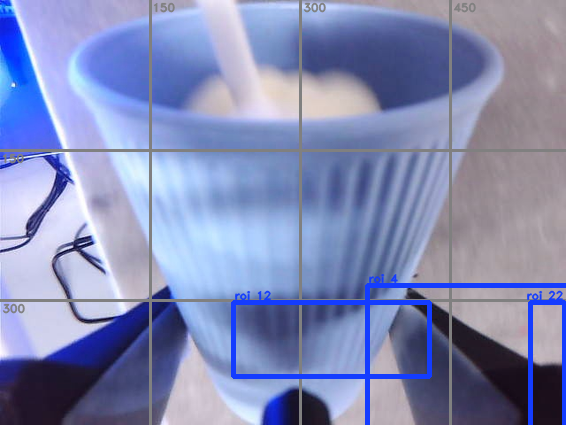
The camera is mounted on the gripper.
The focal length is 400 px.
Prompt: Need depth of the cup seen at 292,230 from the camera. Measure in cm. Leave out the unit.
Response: 6.8

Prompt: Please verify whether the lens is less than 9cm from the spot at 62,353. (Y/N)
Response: Y

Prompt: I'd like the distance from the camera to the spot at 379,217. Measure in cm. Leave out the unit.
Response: 7.1

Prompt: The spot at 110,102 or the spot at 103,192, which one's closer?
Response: spot at 110,102

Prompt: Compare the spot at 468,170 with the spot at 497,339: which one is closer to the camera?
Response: spot at 468,170

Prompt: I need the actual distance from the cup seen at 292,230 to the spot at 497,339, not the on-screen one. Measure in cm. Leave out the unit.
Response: 27.7

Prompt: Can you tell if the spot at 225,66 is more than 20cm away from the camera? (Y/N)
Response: N

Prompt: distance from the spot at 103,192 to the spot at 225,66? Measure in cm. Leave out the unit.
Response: 8.1

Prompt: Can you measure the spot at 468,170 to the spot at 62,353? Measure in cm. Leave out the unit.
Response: 19.6

